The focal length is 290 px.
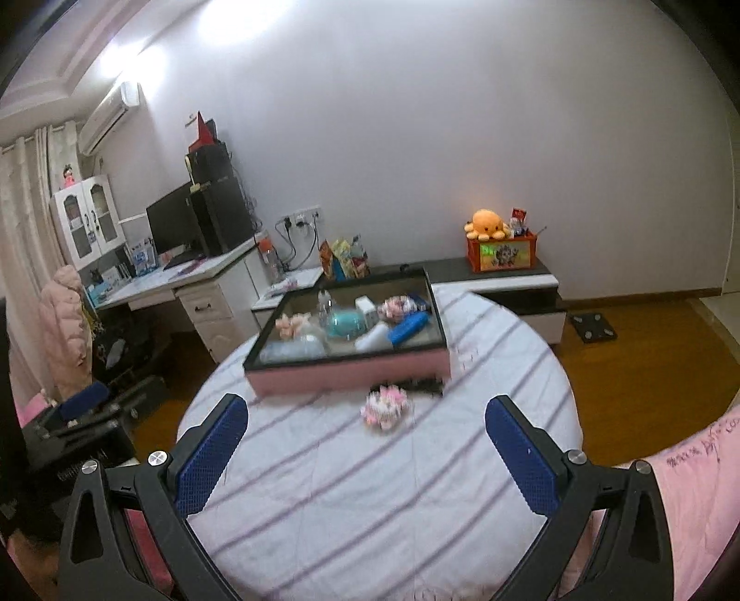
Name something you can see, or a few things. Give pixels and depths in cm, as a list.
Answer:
- low cabinet (509, 278): 115.0 cm
- black clip (423, 386): 33.8 cm
- pink hair clip (386, 406): 30.7 cm
- plush octopus (486, 224): 113.7 cm
- scale (592, 327): 125.7 cm

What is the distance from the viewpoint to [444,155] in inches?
46.55

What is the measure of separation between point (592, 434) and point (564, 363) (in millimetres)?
432

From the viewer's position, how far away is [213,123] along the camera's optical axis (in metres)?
1.110

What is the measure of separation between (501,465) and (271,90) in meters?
1.718

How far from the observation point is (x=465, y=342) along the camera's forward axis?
39.8 cm

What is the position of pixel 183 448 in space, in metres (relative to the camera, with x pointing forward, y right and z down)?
(0.068, -0.056, 0.040)

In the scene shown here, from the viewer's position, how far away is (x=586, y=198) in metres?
1.097

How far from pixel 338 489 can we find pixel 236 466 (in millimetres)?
136

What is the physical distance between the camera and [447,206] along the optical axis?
4.323 feet

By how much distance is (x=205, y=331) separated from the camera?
51.62 inches

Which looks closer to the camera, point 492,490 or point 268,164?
point 492,490

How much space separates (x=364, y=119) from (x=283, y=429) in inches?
54.26

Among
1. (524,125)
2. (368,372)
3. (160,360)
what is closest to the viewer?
(368,372)

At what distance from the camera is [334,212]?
143.6cm

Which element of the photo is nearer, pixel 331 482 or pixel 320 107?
pixel 331 482

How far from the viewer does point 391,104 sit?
1.084 meters

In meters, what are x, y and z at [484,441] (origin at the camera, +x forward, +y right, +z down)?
(0.257, 0.124, 0.129)
